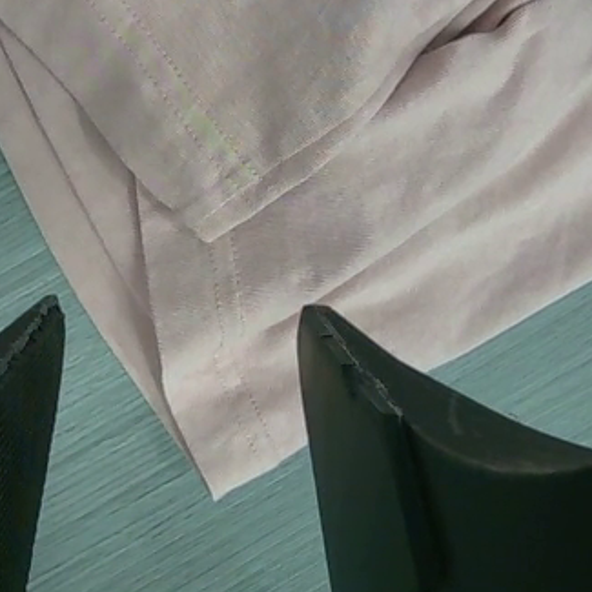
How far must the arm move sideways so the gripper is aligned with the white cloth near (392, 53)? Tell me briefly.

Roughly 5.4 centimetres right for the white cloth.

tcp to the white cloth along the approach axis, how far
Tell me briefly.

Approx. 7.3 centimetres.

